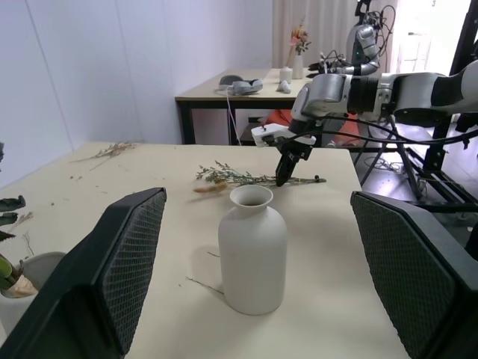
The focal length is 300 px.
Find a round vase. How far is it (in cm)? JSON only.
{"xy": [252, 231], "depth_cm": 29.6}
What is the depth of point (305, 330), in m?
0.299
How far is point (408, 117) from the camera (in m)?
0.409
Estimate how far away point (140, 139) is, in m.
1.093
